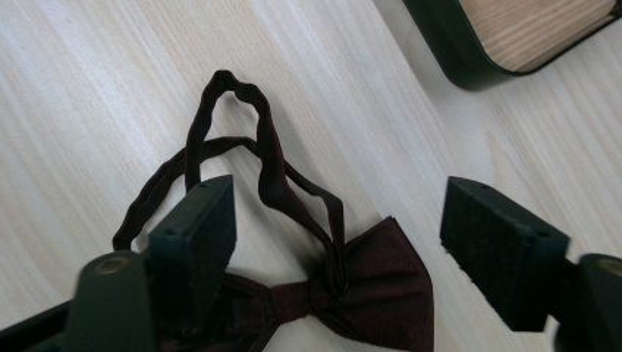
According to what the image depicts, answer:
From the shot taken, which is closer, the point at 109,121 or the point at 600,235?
the point at 109,121

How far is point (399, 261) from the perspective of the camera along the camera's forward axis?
142mm

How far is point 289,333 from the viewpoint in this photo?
15.0 centimetres

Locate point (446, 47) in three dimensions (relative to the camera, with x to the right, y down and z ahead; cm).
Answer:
(6.2, -5.9, 14.5)

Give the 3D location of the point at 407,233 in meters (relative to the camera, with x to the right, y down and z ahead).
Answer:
(0.047, 0.028, 0.155)

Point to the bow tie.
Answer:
(382, 294)

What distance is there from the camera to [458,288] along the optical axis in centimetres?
15.8

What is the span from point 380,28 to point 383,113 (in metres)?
0.041

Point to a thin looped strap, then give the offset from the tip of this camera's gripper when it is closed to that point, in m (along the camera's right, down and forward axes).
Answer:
(267, 156), offset (-0.025, -0.014, 0.011)

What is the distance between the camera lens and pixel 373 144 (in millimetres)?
154

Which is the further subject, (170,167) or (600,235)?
(600,235)

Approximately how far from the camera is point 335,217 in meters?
0.135

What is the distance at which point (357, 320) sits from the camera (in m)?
0.135

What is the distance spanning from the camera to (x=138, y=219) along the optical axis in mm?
142

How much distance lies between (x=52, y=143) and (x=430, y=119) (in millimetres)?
175

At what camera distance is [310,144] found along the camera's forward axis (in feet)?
0.495

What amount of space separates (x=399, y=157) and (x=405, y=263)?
50 mm

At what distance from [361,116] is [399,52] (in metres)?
0.037
